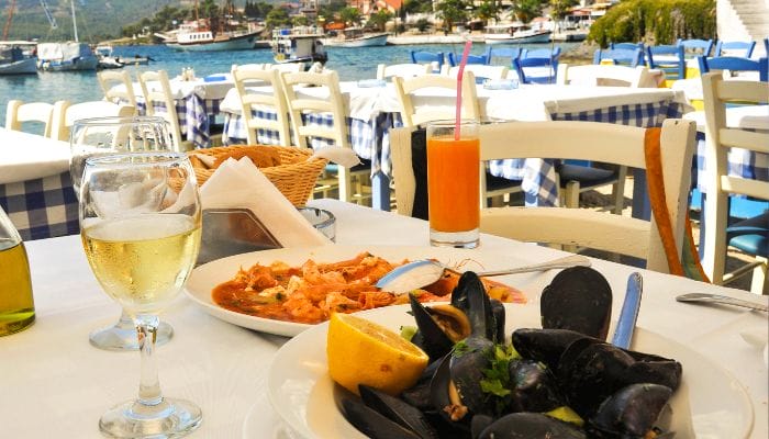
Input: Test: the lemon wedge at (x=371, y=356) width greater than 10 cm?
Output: No
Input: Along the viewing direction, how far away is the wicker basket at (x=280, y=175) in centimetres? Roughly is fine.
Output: Approximately 113 cm
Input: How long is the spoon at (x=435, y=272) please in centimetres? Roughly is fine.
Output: Approximately 16 cm
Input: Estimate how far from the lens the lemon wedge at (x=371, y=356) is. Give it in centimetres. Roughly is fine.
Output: Approximately 69 cm
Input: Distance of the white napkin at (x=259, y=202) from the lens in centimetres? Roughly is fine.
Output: Approximately 103 cm
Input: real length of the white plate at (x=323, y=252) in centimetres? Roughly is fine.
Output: Approximately 27 cm
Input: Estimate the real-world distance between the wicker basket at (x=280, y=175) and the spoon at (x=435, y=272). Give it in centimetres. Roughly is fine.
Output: Approximately 26 cm
